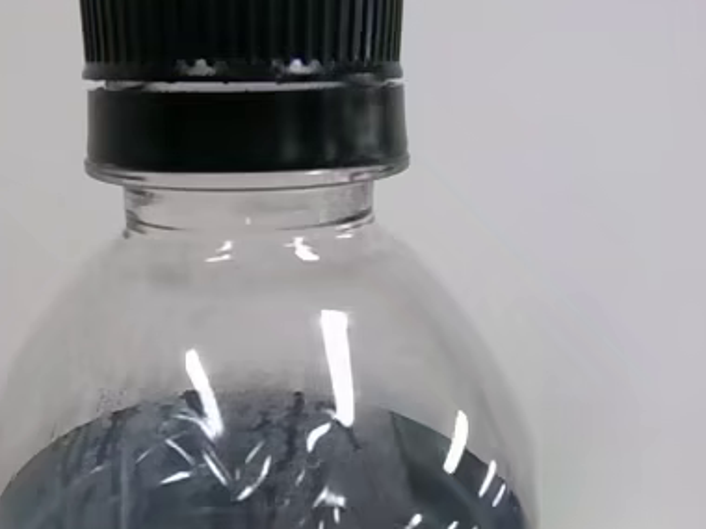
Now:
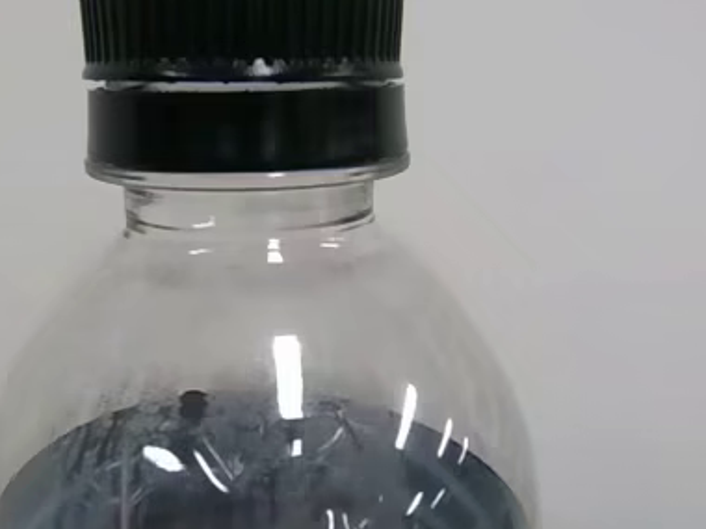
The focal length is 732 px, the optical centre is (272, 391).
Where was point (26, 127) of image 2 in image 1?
[0, 132]
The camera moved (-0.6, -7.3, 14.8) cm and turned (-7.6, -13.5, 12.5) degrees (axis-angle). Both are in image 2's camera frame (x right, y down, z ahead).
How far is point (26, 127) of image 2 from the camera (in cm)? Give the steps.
Match in image 1: (0, 132)
Lens distortion: small
Without the rotation = (0, 132) rotated by (7.6, 13.5, -12.5) degrees = (116, 86)
Parallax in x = 116 − 26 = 90 px
Pixels from centre = 116 − 272 = -156 px
Depth = (focal length × move right − pixels from centre × move ahead) ÷ parallax = (732 × (-0.6) − (-156) × 14.8) ÷ 90 = (-439.2 − (-2308.8)) ÷ 90 = 1869.6 ÷ 90 = 20.8 cm
